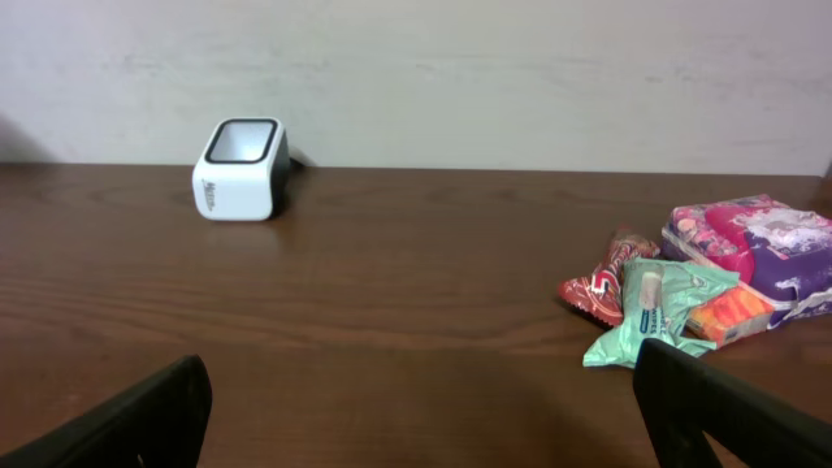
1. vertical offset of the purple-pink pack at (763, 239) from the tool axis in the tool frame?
The gripper should go 7.7 cm down.
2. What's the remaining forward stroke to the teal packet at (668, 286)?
Looks like 20.4 cm.
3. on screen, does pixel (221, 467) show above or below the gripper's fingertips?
Pixel (221, 467) appears below the gripper's fingertips in the 2D image.
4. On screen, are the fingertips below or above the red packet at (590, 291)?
In the image, the fingertips are below the red packet at (590, 291).
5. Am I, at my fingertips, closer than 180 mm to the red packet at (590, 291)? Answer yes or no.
no
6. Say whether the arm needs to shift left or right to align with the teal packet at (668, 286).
For the teal packet at (668, 286), it's right.
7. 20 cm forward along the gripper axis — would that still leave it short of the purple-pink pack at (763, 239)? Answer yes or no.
yes
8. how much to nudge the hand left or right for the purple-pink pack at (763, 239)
That's 28.6 cm right.
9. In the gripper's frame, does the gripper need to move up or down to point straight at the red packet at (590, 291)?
Move the gripper down.
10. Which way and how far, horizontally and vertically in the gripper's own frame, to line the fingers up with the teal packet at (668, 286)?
Move 19.5 cm right and 10.0 cm down.
